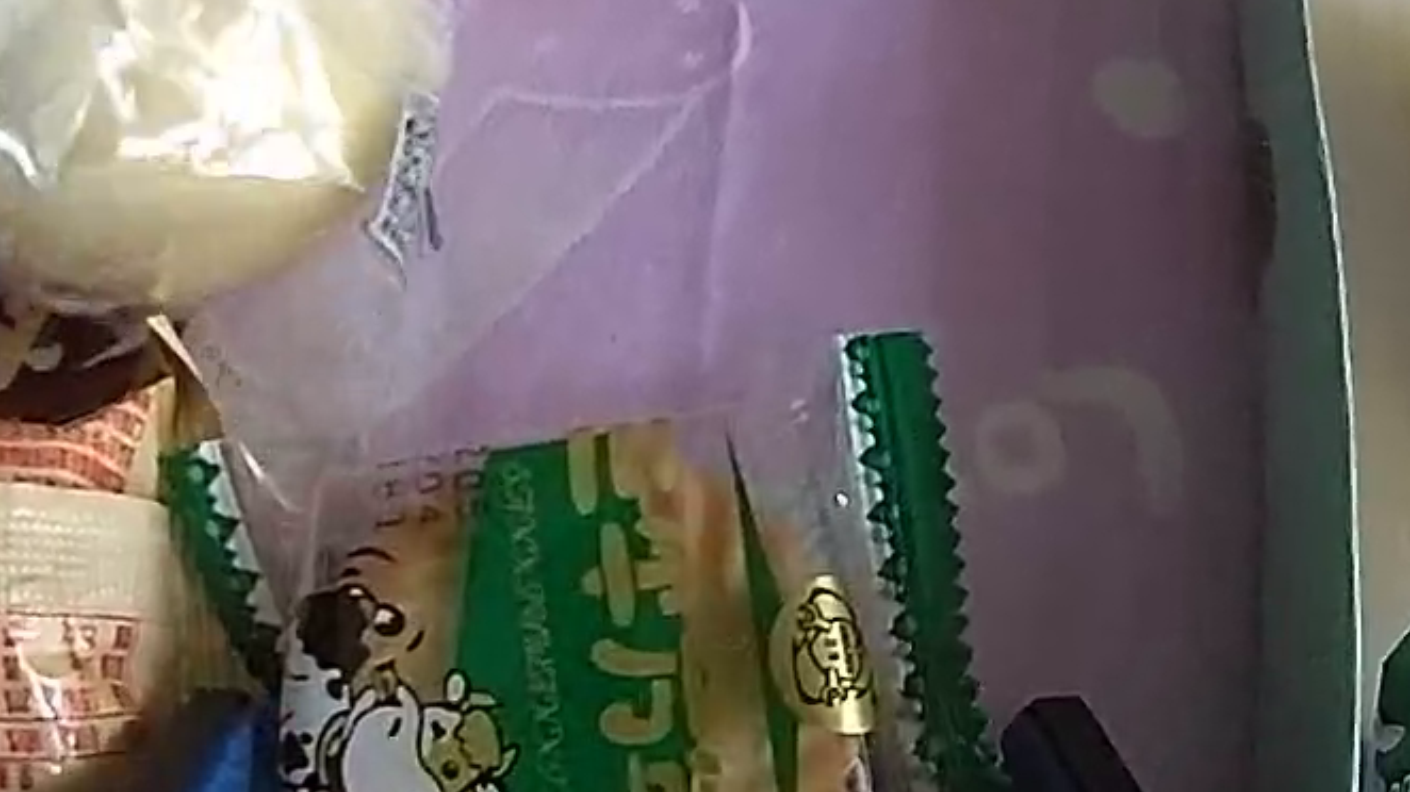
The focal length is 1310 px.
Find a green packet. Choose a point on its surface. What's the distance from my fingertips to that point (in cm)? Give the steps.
Where the fingertips would meet: pixel (637, 729), depth: about 12.9 cm
Green packet: pixel (608, 697), depth: about 10.5 cm
Forward = object depth - fingertip depth = 10.5 - 12.9 = -2.4 cm
Right of the fingertips: about -0.3 cm
Down from the fingertips: about -1.0 cm
Total distance = sqrt(forward^2 + right^2 + down^2) = sqrt((-2.4)^2 + (-0.3)^2 + (-1.0)^2) = 2.6 cm
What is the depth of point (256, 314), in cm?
14.9
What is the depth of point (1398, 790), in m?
0.10
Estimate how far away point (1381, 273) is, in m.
0.15
